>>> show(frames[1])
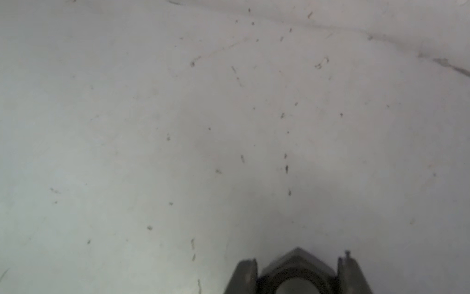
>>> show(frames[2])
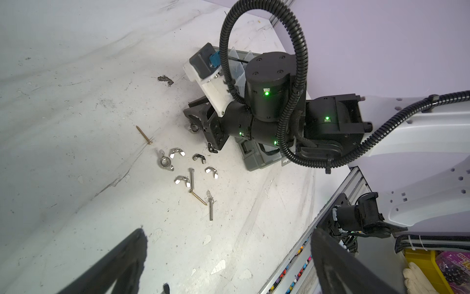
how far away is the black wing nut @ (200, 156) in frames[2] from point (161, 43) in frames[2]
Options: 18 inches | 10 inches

10 inches

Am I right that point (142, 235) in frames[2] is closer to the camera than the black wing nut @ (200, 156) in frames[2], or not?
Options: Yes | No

Yes

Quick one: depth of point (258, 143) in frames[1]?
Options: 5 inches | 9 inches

5 inches

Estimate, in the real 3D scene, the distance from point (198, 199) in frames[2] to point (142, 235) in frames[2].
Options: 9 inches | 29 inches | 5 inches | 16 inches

9 inches

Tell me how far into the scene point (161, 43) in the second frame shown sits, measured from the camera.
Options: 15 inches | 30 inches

15 inches

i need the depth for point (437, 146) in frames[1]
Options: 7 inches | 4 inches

4 inches

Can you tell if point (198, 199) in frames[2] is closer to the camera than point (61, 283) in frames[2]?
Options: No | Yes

No

